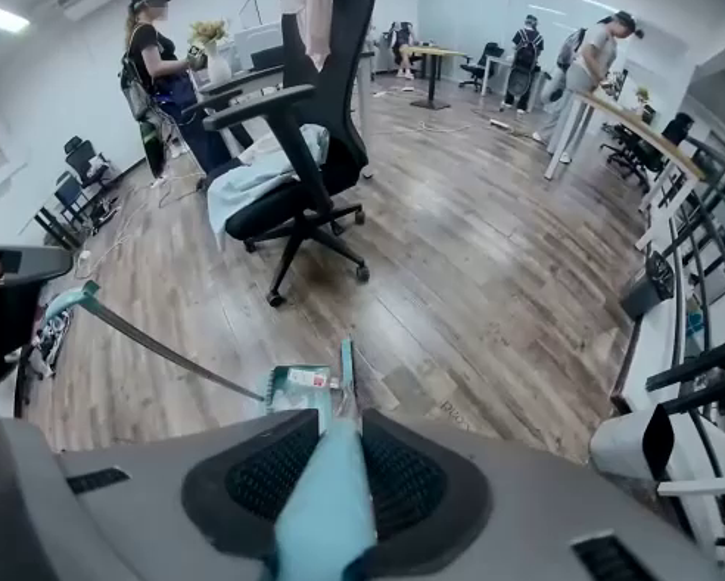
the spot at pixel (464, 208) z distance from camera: 48.0 inches
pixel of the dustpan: (288, 400)
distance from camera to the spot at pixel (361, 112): 42.8 inches
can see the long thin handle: true
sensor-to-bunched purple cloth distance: no bunched purple cloth visible
